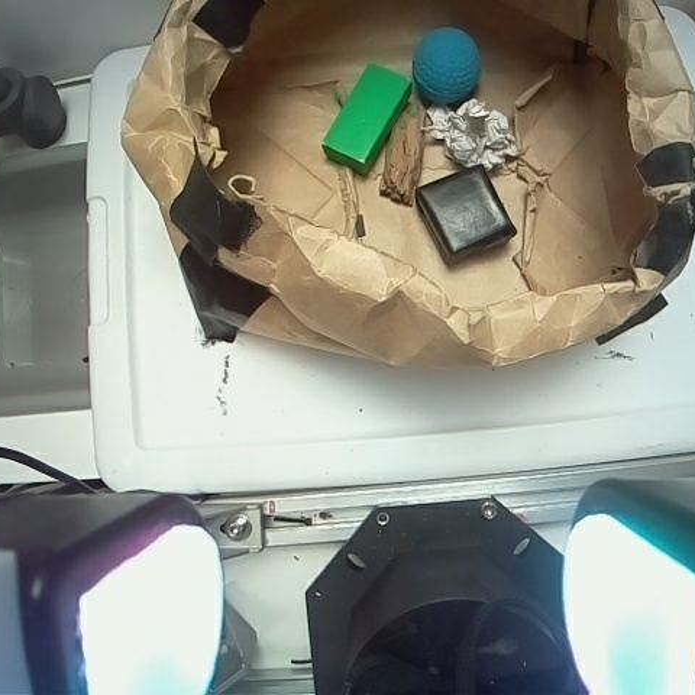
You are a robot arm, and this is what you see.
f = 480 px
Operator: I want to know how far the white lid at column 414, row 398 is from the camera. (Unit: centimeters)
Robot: approx. 28.9cm
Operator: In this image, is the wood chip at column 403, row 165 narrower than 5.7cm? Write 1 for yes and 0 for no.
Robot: 1
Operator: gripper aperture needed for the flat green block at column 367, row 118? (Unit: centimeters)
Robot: approx. 3.3cm
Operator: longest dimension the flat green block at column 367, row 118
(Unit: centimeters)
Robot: approx. 6.5cm
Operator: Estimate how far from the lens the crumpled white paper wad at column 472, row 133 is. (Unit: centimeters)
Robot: approx. 28.9cm
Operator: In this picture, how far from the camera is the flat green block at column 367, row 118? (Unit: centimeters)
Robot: approx. 28.5cm
